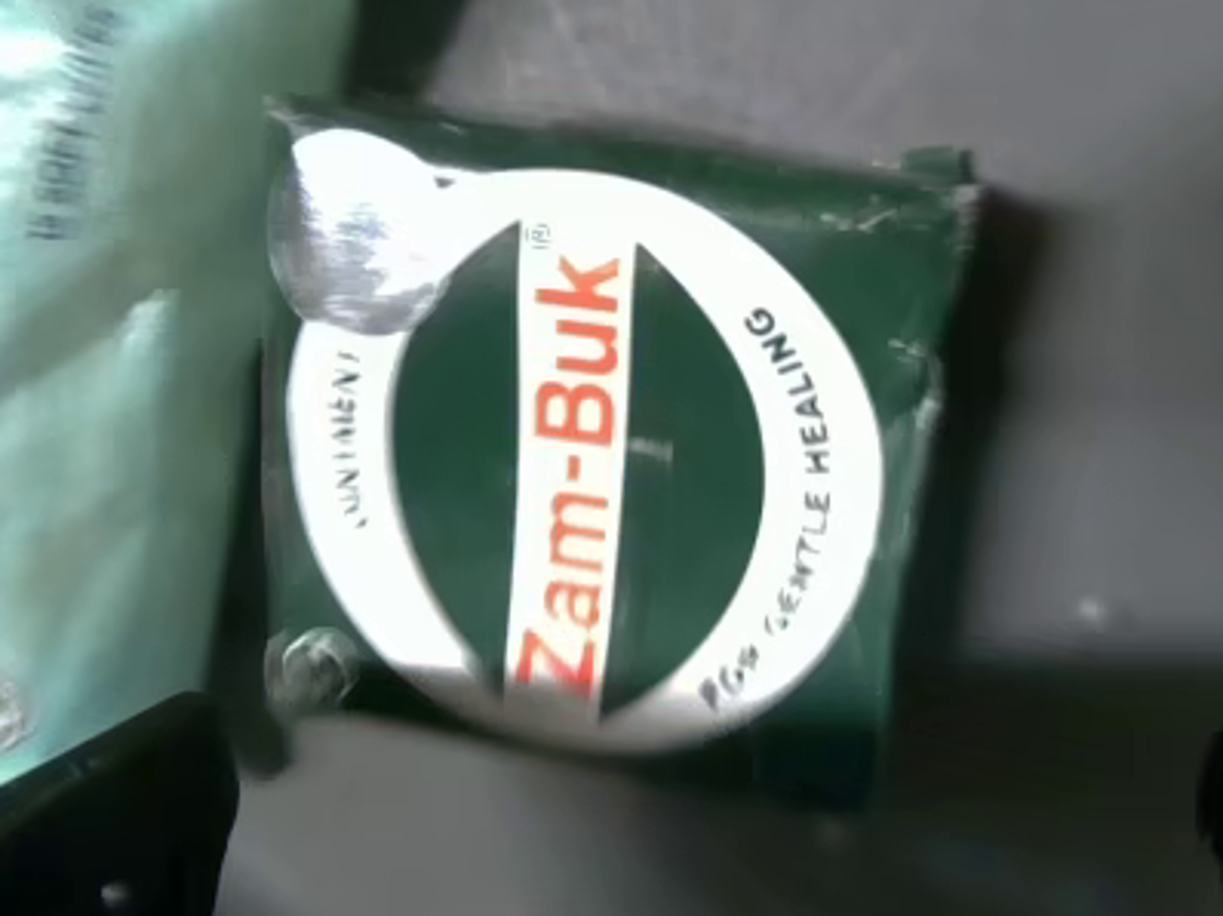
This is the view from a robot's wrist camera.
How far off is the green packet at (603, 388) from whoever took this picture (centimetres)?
8.8 centimetres

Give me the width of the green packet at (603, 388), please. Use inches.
2.4 inches

